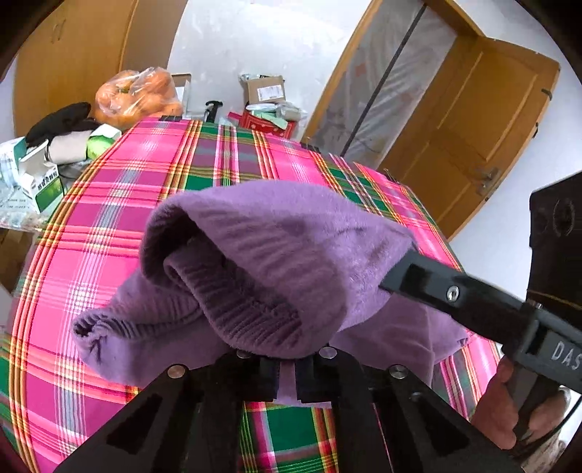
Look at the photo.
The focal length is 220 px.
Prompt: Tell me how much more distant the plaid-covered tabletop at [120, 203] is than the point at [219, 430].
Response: 16.1 centimetres

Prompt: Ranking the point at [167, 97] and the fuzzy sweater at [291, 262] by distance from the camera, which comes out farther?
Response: the point at [167, 97]

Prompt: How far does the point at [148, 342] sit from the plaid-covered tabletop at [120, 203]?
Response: 17.3 centimetres

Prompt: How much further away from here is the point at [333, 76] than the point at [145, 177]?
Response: 76.9 centimetres

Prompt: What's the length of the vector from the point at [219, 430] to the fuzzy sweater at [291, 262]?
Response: 6.0 centimetres

